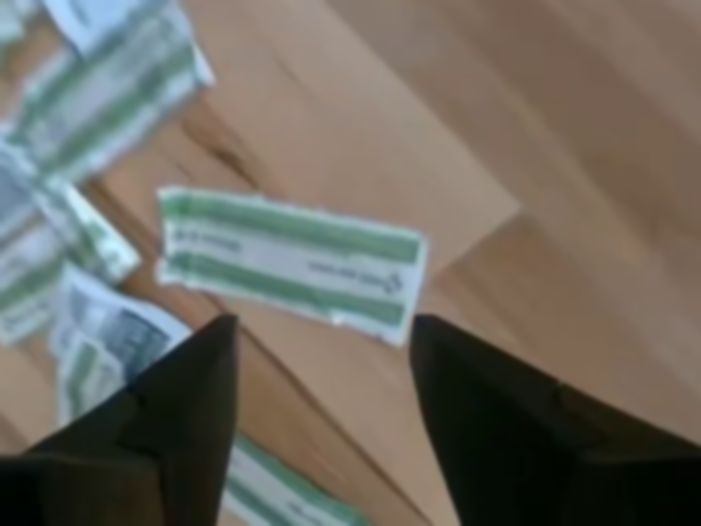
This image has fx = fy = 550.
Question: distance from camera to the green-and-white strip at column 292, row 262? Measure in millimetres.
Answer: 167

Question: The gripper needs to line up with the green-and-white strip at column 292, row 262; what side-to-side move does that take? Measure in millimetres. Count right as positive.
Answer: -7

